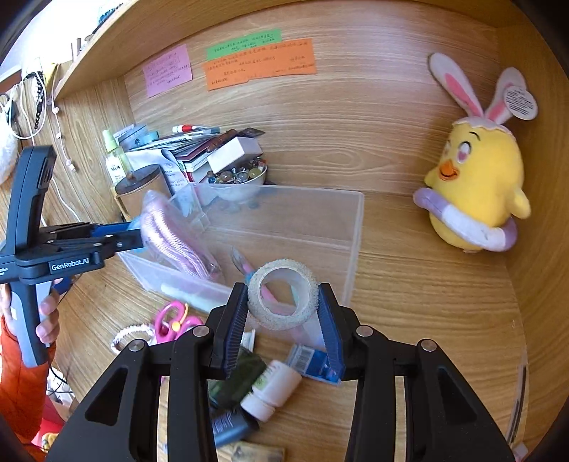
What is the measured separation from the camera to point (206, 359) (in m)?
0.066

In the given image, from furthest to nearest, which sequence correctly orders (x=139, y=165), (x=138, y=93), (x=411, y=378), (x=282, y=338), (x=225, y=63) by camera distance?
(x=138, y=93), (x=139, y=165), (x=225, y=63), (x=282, y=338), (x=411, y=378)

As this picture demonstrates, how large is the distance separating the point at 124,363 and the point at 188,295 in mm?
173

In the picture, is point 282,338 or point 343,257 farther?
point 343,257

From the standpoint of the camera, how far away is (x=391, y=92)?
9.86 inches

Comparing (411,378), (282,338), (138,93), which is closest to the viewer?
(411,378)

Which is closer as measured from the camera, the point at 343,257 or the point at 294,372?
the point at 294,372

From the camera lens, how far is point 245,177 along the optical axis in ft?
1.152

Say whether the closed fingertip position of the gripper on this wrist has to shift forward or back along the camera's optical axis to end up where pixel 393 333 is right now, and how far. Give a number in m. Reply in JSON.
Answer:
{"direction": "forward", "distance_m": 0.049}

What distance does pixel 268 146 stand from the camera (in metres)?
0.385

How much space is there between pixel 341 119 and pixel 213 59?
261mm

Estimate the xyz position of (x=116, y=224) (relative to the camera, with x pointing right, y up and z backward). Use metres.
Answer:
(-0.187, 0.014, -0.202)

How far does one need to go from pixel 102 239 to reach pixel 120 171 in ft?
0.866

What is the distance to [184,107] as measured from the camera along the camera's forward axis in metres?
0.378

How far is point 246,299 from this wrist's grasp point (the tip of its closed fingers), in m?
0.026

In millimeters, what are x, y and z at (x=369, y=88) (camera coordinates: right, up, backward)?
(136, 225, -259)

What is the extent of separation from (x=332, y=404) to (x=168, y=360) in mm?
146

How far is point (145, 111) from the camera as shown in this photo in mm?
403

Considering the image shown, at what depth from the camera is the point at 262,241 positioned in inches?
12.08

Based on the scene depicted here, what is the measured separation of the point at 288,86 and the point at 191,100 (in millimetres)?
209

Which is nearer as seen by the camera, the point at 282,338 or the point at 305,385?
the point at 305,385

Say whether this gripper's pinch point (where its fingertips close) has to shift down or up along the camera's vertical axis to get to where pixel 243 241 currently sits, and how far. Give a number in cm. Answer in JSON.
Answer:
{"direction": "up", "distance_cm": 3.0}

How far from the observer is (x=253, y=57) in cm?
27.6

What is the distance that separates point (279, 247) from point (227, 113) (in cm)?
27.9

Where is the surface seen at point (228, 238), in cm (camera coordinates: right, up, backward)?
(-7.6, -0.3, -32.2)

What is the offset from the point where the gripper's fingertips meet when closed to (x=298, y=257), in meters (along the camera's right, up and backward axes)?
(0.021, 0.010, -0.145)

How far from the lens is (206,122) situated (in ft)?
1.276
